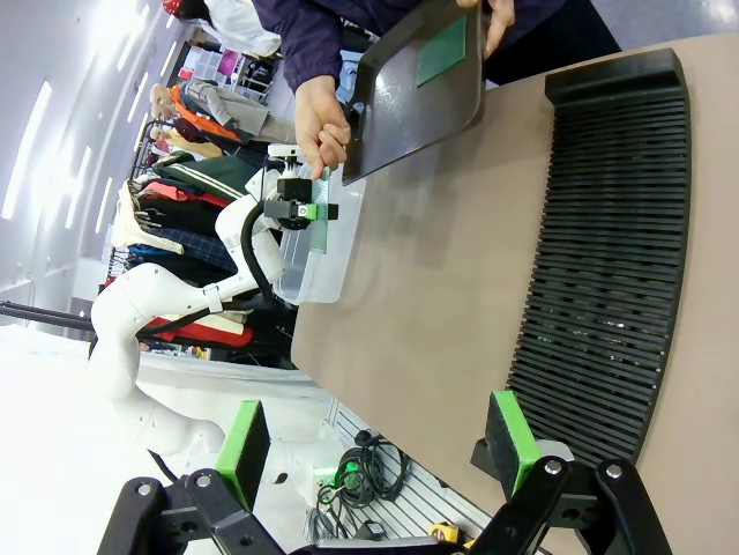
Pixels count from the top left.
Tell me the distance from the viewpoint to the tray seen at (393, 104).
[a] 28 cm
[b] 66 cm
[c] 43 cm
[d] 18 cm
b
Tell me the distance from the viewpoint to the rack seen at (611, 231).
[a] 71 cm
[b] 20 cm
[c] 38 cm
c
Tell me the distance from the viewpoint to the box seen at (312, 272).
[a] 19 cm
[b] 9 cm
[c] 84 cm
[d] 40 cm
c
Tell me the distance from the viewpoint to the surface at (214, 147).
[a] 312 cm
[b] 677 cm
a
